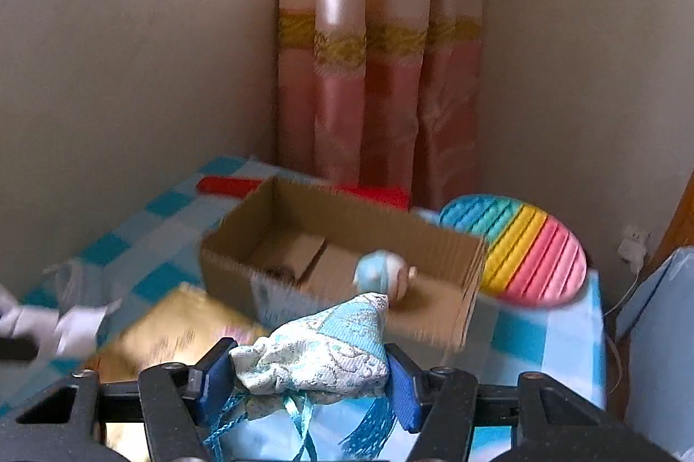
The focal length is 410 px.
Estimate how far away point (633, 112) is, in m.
0.756
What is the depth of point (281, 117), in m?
0.689
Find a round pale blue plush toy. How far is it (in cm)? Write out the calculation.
Position in the image: (380, 272)
Endpoints: (356, 266), (410, 283)
Span in pixels = √((410 - 356)² + (283 - 266)²) = 57 px
Real span ≈ 4.9 cm
Distance = focal length · real span / span in pixels = 410 · 4.9 / 57 = 35.2 cm
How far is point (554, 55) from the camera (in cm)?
80.1
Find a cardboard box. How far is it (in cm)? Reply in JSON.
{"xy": [313, 230], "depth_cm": 43.2}
